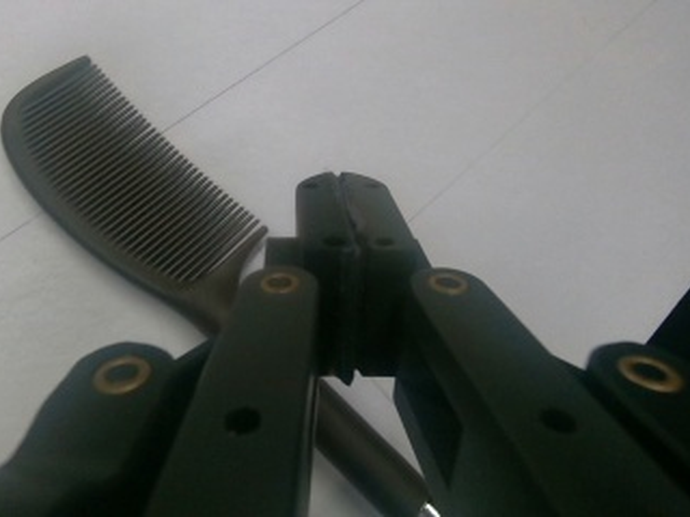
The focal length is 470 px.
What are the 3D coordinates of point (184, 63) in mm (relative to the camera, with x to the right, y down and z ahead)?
(-68, -82, 192)

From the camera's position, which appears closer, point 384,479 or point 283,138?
point 384,479

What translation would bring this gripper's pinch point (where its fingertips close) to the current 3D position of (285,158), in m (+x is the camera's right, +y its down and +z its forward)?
(-0.021, -0.037, 0.086)

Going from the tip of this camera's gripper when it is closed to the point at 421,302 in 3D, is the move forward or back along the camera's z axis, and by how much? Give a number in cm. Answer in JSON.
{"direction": "back", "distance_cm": 2.9}

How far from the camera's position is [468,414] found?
63 millimetres

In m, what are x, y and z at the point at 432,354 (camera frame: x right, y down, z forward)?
(0.013, 0.015, 0.074)

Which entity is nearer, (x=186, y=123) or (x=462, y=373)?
(x=462, y=373)

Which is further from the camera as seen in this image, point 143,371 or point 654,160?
point 654,160

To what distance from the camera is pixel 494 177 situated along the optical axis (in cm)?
21.6

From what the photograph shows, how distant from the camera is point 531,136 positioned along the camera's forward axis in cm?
22.6

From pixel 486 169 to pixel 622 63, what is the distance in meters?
0.10

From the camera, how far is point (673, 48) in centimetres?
26.2

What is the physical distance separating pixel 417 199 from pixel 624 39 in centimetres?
15.3

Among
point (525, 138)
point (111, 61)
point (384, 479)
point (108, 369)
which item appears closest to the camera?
point (108, 369)

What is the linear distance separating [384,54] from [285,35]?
0.05 meters

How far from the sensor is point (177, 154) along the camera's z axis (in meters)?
0.18

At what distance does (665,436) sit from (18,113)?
210 millimetres

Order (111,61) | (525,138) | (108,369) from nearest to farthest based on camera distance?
(108,369), (111,61), (525,138)

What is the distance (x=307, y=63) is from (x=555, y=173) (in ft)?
0.41

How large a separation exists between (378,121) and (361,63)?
29 mm

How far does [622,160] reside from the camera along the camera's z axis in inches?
9.28

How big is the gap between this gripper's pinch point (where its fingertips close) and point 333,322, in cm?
2.4

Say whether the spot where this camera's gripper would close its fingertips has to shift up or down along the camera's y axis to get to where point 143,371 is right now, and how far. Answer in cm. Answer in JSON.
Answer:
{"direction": "down", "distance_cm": 2.0}

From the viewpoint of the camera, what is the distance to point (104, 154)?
17.2 centimetres

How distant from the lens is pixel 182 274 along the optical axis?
0.17 m

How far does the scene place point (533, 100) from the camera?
0.23m

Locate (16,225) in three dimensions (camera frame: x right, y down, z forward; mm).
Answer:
(-120, -12, 161)
